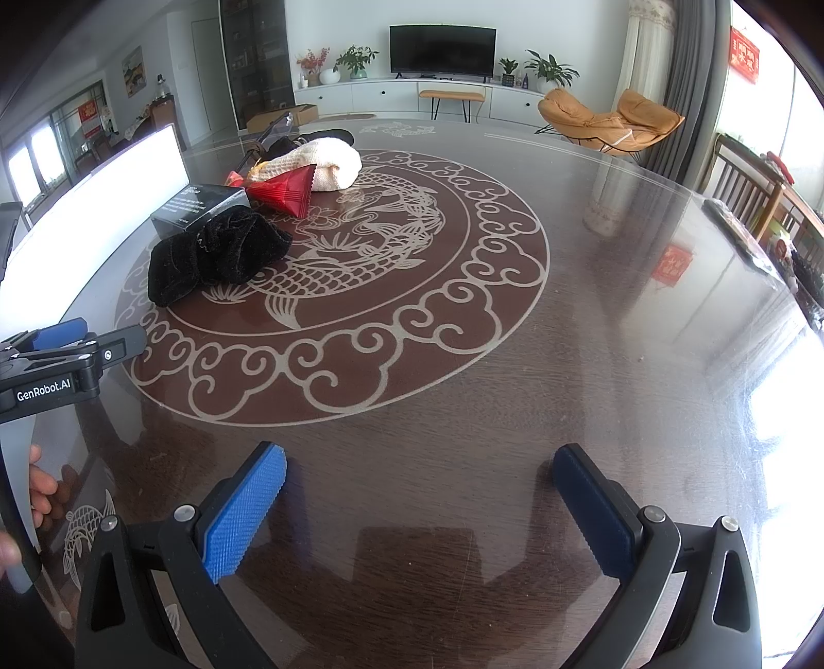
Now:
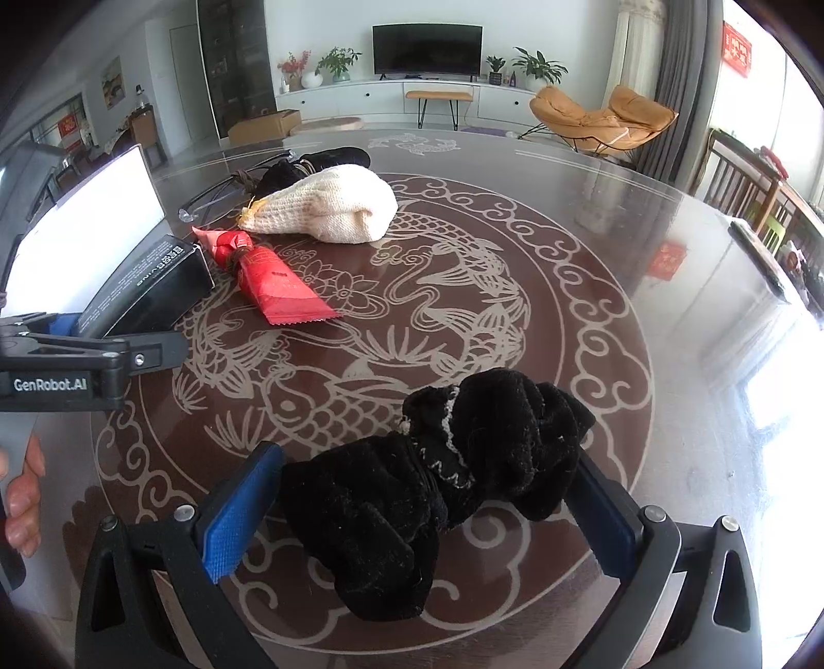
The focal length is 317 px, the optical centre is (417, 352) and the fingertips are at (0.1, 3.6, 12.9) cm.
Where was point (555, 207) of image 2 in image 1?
[500, 170]
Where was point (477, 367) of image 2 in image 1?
[389, 252]
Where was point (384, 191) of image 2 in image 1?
[352, 154]
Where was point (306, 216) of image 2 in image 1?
[294, 171]
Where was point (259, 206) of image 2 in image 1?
[262, 165]
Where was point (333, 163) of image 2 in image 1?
[319, 137]
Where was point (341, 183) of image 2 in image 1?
[318, 147]
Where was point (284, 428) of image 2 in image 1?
[253, 285]
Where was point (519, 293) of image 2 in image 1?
[438, 215]
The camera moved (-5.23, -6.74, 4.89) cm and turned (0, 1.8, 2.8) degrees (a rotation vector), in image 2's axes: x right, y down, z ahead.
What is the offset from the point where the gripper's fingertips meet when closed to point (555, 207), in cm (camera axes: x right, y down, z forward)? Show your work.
In image 1: (500, 170)
Lens distortion: too large to triangulate
Depth ~ 23.2 cm
Right of the camera ~ 11.8 cm
Down from the camera ~ -12.4 cm
From the fingertips = (right, down, depth) - fingertips = (11.8, -12.4, 23.2) - (0.1, 3.6, 12.9) = (11.7, -16.0, 10.3) cm
Between the fingers? no
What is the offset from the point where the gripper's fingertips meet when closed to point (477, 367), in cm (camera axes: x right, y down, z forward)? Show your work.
In image 1: (389, 252)
Lens distortion: small
Without the rotation = (389, 252) rotated by (0, -1.8, -2.8) degrees = (374, 253)
Disparity in y = 253 - 367 = -114 px
Pixels from centre = 253 - 352 = -99 px
Depth = (focal length * move down - pixels from centre * move ahead) / disparity = (317 * (-6.74) - (-99) * 4.89) / (-114) = (-2136.58 - (-484.11)) / (-114) = -1652.47 / (-114) = 14.5 cm
Right of the camera = (x - centre x) * depth / focal length = (477 - 417) * 14.5 / 317 = 2.7 cm
Down from the camera = (y - centre y) * depth / focal length = (367 - 352) * 14.5 / 317 = 0.7 cm
From the fingertips = (right, down, depth) - fingertips = (2.7, 0.7, 14.5) - (0.1, 3.6, 12.9) = (2.6, -2.9, 1.6) cm
Between the fingers? no
